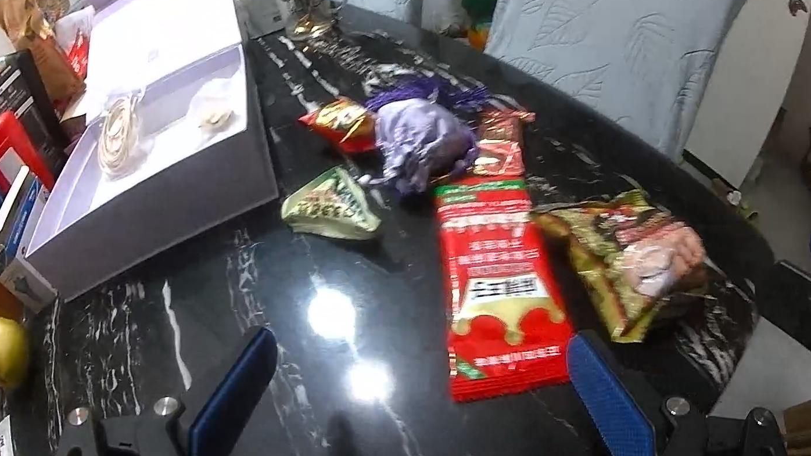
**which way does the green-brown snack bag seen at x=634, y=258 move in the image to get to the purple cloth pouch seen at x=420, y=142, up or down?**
up

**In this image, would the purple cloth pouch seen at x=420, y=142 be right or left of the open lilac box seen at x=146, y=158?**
right

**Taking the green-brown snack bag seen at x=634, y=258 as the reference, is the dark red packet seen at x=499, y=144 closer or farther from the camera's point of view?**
farther

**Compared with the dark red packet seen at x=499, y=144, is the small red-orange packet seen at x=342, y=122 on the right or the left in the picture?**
left

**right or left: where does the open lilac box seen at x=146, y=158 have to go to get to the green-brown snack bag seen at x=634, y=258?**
right

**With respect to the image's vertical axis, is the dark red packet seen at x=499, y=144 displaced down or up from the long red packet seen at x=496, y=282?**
up

